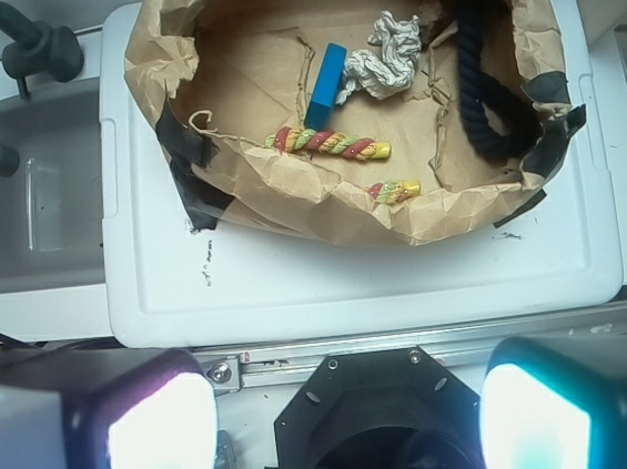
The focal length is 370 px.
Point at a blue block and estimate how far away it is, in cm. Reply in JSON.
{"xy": [327, 85], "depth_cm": 25.3}
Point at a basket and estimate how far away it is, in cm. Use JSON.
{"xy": [366, 208], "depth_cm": 17.7}
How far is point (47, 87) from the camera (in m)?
0.323
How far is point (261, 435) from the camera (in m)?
0.284
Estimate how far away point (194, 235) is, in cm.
29.1
